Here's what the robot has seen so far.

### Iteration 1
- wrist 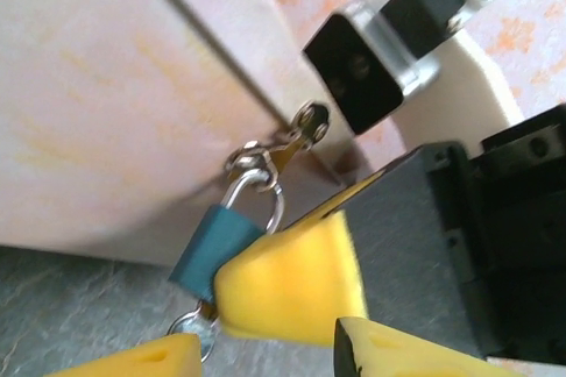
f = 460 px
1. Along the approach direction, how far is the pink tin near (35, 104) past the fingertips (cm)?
Measured along the approach axis, the fingertips are short of the pink tin near (35, 104) by 1.2 cm.
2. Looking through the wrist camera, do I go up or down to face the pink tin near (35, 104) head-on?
As shown by the wrist cam, the gripper reaches the pink tin near (35, 104) in aim by moving up.

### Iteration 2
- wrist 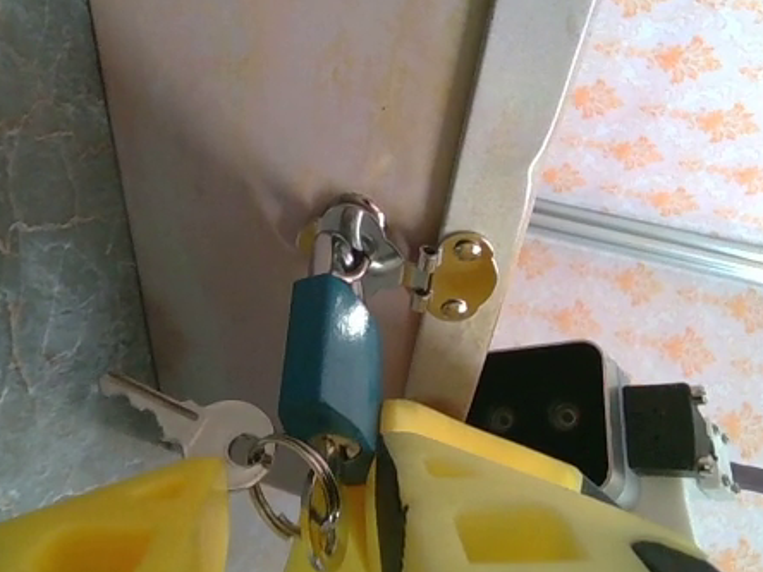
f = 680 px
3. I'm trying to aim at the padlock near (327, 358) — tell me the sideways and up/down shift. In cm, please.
You point straight at the padlock near (327, 358) after moving 0.4 cm to the right and 0.9 cm up.
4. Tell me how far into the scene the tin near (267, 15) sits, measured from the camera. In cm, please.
The tin near (267, 15) lies at roughly 11.2 cm from the camera.

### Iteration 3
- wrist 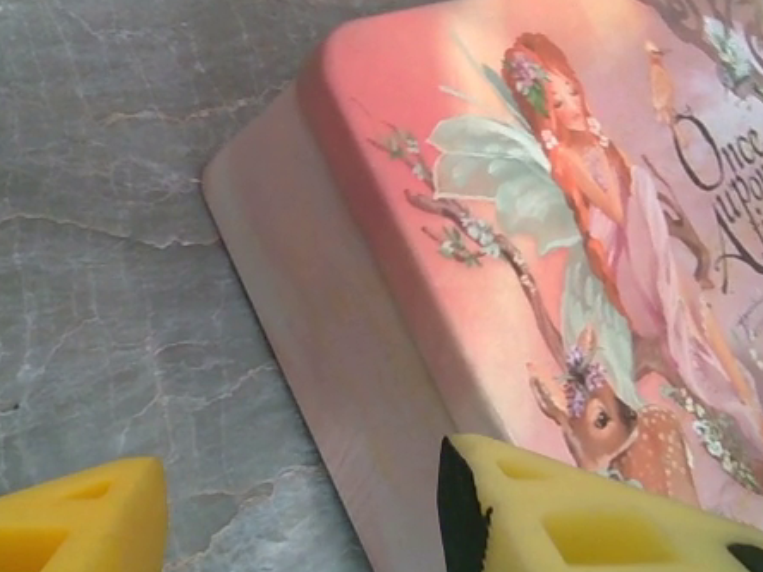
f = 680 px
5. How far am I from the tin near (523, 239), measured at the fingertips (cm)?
From the fingertips, the distance to the tin near (523, 239) comes to 9.9 cm.
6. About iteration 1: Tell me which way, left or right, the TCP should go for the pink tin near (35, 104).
To reach the pink tin near (35, 104), the hand has to go left.
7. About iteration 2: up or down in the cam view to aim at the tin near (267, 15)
For the jaws to point directly at the tin near (267, 15), the camera frame direction is up.
